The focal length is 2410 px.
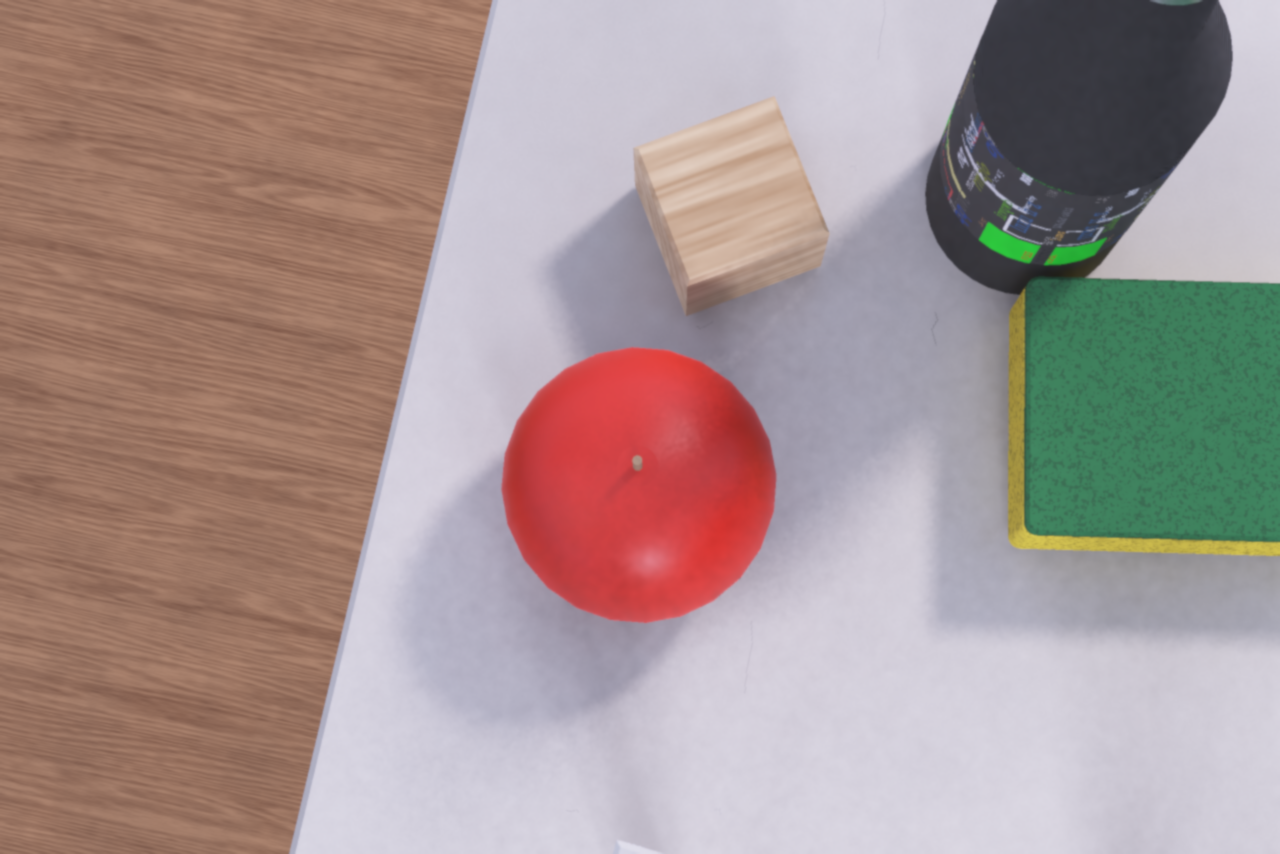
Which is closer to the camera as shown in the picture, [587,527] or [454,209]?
[587,527]

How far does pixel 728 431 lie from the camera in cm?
64.9

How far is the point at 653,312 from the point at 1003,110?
0.536ft

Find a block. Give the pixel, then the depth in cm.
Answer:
(730, 205), 67.8 cm

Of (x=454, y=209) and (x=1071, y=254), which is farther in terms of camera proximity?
(x=454, y=209)

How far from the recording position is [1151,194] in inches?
24.67

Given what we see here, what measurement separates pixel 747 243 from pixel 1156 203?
13.3 centimetres

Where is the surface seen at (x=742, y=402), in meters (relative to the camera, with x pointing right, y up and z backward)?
(0.028, 0.007, -0.662)

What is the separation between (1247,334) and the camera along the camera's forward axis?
0.675 meters

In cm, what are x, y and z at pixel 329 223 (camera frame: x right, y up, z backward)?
(-21.3, 13.9, -165.3)

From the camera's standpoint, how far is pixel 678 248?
0.677 metres

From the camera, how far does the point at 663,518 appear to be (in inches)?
25.13

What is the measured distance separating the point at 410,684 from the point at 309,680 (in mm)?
919

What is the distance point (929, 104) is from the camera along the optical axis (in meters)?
0.727

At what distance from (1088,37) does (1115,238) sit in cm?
13.4

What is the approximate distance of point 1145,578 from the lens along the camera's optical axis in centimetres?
70.3

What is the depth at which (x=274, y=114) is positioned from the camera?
166.6 cm

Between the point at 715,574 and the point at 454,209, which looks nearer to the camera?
the point at 715,574
